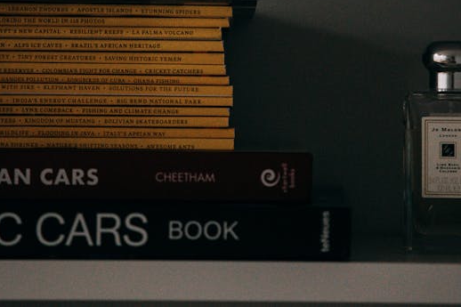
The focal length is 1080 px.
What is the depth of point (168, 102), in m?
0.678
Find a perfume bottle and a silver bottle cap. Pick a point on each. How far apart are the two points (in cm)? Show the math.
Perfume bottle: pixel (449, 155), depth ≈ 68.8 cm
Silver bottle cap: pixel (452, 65), depth ≈ 69.3 cm
Offset across the image ≈ 5.7 cm
Depth offset = 69.3 − 68.8 = 0.5 cm
Distance = √(offset across the image² + depth offset²) = √(5.7² + 0.5²) = 5.7 cm
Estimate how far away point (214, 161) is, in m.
0.652
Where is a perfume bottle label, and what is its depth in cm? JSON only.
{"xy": [448, 157], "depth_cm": 68.9}
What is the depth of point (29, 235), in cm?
64.0
